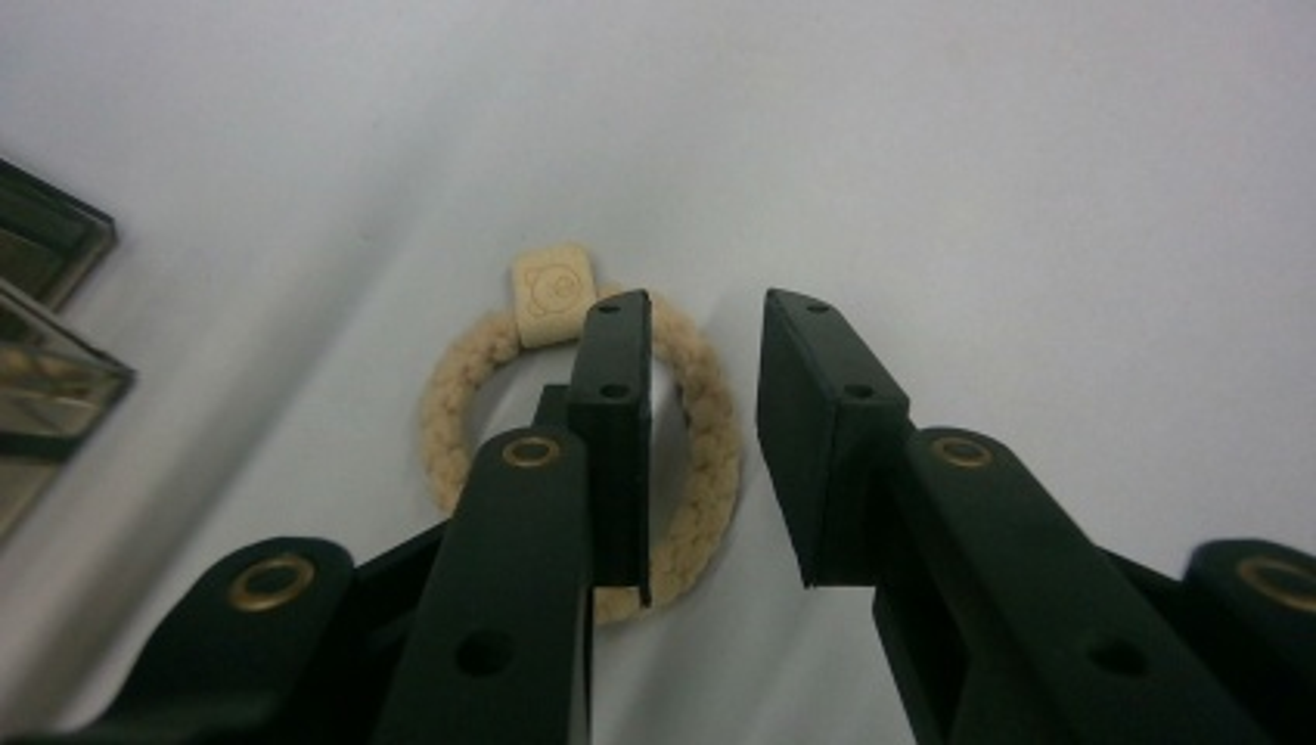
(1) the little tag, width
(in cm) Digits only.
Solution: 1.5
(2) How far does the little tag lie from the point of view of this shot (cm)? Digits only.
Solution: 11.9
